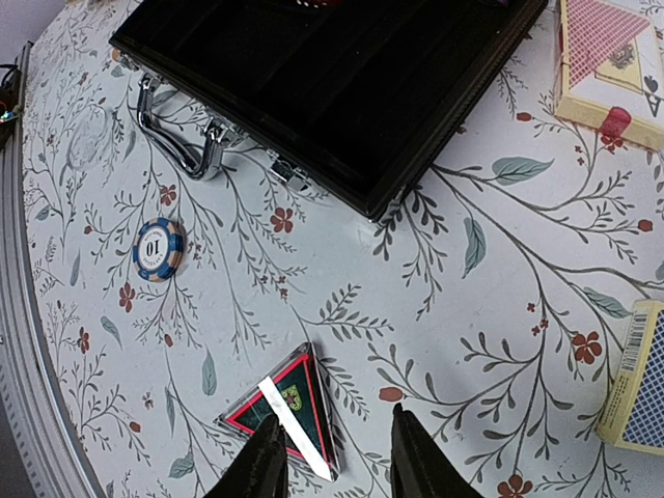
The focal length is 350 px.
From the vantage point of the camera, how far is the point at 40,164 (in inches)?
11.30

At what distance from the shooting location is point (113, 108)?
0.257 metres

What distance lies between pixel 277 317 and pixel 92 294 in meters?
0.156

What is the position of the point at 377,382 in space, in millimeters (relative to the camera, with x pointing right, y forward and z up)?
(20, 153, -62)

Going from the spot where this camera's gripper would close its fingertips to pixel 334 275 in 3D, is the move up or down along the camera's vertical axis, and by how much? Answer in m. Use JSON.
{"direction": "up", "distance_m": 0.039}

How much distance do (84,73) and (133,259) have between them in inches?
10.83

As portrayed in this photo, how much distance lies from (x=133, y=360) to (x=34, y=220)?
0.698 feet

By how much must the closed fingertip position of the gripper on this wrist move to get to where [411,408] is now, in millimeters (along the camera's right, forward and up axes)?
(34, 53, -21)

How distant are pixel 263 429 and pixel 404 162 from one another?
0.108 metres

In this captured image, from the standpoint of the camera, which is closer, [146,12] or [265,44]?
[265,44]

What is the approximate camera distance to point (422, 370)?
0.148 metres

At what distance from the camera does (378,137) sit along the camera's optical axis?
0.168 meters

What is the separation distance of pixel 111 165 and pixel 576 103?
1.024ft

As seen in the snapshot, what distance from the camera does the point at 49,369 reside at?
223 mm

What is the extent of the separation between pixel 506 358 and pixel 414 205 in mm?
83

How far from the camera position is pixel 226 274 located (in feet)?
0.612

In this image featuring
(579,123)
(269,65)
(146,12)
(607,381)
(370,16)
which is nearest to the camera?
(607,381)

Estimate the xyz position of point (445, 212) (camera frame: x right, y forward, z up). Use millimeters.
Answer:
(52, 159, 16)

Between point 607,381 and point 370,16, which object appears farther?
point 370,16

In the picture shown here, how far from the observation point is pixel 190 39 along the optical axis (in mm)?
211

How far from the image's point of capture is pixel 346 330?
0.531 feet

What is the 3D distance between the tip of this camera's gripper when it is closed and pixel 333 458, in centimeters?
7.4

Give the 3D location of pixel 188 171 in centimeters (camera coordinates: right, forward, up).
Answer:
(-8.8, 19.9, 4.5)

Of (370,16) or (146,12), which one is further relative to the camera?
(146,12)

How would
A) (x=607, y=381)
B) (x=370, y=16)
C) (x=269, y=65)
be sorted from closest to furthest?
(x=607, y=381) < (x=370, y=16) < (x=269, y=65)

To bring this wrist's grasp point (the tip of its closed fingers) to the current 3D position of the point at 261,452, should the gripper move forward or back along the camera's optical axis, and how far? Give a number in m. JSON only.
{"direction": "back", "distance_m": 0.023}

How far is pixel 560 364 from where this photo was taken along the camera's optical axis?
130mm
